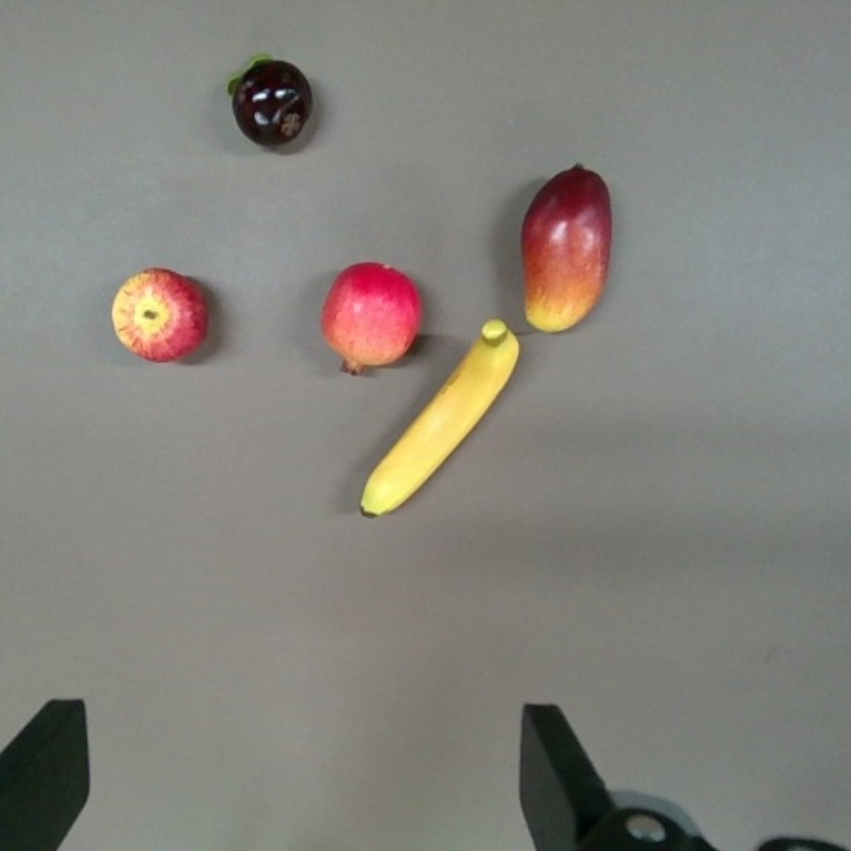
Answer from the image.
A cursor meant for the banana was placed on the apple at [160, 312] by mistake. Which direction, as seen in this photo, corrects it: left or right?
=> right
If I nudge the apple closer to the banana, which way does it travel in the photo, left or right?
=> right
